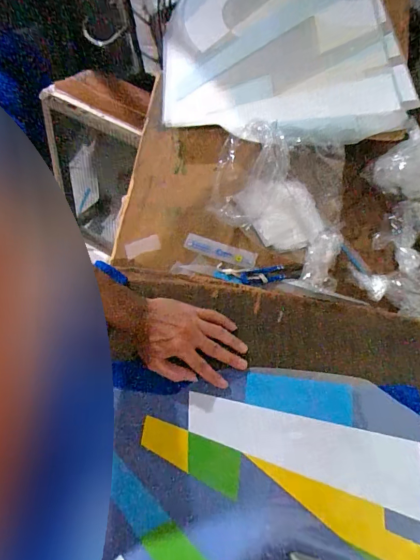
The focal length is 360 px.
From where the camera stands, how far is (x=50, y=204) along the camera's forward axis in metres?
1.056

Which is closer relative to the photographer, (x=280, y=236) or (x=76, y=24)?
(x=280, y=236)

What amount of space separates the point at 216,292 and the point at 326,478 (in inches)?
11.67

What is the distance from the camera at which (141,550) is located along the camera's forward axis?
0.478 meters

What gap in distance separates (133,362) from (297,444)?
0.254 metres

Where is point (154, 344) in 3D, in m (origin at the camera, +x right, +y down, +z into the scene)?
(-0.077, 0.089, 0.526)

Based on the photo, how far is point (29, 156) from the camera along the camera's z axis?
93.0cm

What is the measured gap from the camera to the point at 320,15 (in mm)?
744

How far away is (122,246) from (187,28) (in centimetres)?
52.9

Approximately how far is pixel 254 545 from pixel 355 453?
0.565 ft

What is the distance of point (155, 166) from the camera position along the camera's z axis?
0.717 m

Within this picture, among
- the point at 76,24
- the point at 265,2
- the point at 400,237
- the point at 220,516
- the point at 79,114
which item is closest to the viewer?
the point at 220,516

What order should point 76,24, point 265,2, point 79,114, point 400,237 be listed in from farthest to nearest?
point 76,24 → point 79,114 → point 265,2 → point 400,237

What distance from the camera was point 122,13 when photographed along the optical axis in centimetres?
153.0

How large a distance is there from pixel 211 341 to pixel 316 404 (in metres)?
0.174

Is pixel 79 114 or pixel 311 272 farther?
pixel 79 114

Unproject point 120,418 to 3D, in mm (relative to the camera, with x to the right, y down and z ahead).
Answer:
(-124, 190, 527)

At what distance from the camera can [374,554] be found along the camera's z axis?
474 millimetres

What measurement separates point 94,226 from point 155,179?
0.883 meters

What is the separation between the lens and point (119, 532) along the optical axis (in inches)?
19.10

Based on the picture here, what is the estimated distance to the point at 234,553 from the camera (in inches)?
18.64

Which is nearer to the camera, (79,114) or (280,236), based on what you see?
(280,236)

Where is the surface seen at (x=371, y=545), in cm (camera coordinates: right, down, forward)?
(20.2, 33.0, 47.7)
